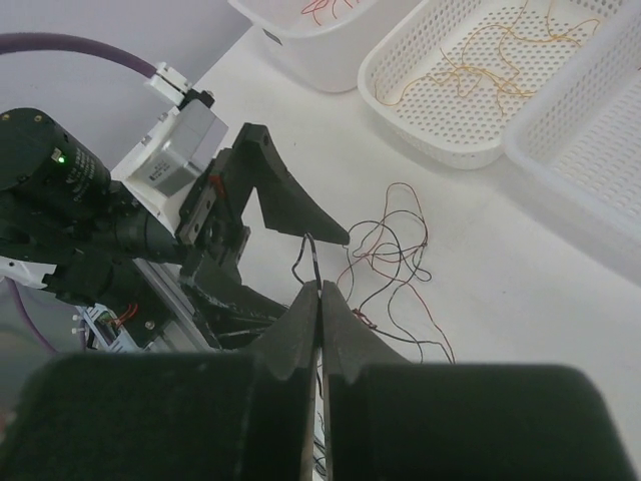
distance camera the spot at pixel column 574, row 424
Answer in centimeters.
3 centimeters.
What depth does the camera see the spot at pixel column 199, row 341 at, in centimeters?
55 centimeters.
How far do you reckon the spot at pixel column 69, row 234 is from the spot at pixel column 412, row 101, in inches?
20 inches.
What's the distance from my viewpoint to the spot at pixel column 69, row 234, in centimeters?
27 centimeters.
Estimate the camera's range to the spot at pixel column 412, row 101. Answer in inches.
23 inches.
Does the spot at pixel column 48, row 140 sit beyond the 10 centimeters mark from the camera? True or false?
True.
